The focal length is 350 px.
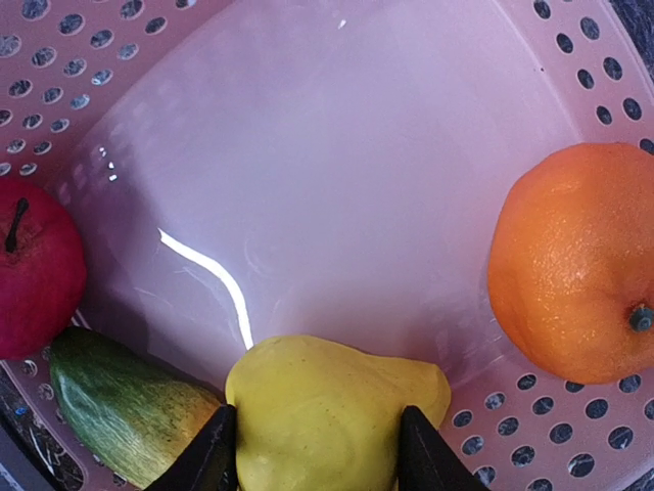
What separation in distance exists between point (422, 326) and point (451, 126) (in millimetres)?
79

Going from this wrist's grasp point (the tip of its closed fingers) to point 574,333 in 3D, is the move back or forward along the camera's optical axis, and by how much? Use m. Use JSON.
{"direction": "back", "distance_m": 0.025}

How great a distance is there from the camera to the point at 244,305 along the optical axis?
14.2cm

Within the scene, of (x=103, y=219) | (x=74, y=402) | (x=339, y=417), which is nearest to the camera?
(x=339, y=417)

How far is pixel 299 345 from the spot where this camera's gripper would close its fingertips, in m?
0.02

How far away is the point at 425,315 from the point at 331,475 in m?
0.08

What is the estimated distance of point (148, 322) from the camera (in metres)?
0.15

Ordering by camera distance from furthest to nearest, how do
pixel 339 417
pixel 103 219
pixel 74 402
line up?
pixel 103 219
pixel 74 402
pixel 339 417

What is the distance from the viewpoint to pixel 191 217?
13.7cm

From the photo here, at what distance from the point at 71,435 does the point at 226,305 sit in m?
0.11

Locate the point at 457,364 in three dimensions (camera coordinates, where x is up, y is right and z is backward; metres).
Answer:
(-0.051, 0.060, -0.136)

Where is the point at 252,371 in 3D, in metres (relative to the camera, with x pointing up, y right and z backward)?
(-0.036, -0.019, -0.095)

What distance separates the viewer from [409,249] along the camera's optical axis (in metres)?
0.13

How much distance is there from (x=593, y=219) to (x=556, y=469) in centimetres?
7.2

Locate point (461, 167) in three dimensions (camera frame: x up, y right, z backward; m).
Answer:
(0.029, 0.053, -0.120)

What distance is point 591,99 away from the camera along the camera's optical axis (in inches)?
3.67

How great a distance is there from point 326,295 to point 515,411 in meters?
0.09

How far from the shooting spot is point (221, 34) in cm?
12.1

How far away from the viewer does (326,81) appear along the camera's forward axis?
0.12 meters

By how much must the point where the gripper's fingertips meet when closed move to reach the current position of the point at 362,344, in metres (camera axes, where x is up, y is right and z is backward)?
(0.012, 0.018, -0.046)

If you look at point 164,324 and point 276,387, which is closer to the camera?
point 276,387

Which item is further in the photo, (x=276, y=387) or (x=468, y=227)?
(x=468, y=227)

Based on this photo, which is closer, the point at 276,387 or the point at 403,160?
the point at 276,387

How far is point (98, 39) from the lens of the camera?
9.0cm

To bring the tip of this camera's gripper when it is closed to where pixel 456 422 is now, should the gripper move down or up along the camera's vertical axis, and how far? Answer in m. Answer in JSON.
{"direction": "down", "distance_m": 0.018}

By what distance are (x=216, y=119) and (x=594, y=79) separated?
14.2 centimetres

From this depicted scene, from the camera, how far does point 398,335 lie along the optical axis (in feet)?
0.45
